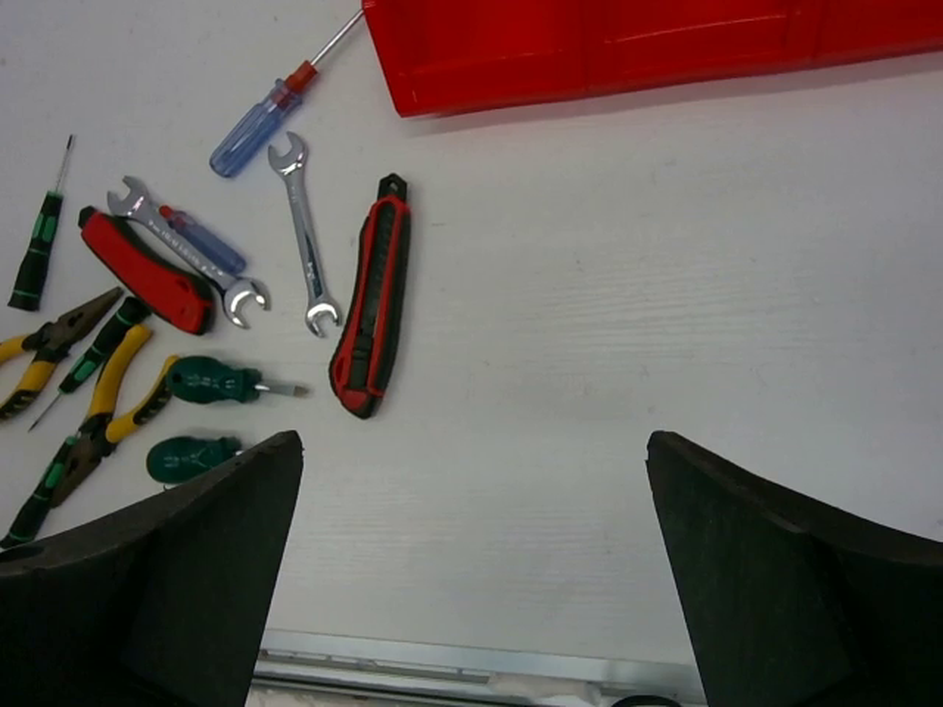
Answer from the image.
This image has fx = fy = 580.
In a 180-degree rotated copy of this photo, is the gripper to the right of the red-black handled cutter? no
With the camera's rightward direction counted as positive, is the sideways correction the gripper needs to line up with the red-black handled cutter negative or positive? negative
